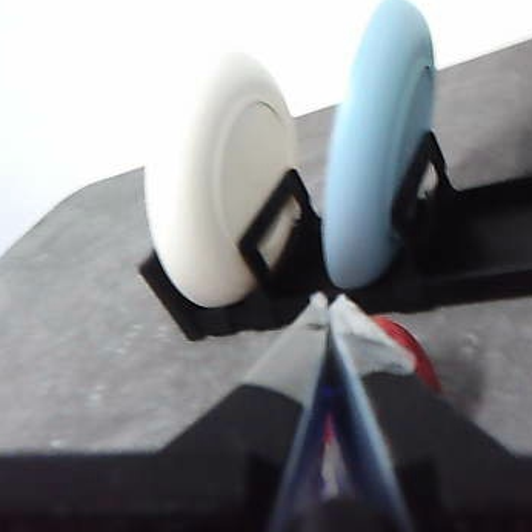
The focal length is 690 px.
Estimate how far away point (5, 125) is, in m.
1.070
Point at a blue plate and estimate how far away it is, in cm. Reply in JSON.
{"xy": [385, 111], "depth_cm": 38.2}
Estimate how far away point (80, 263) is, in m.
0.840
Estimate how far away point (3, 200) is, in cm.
115.0
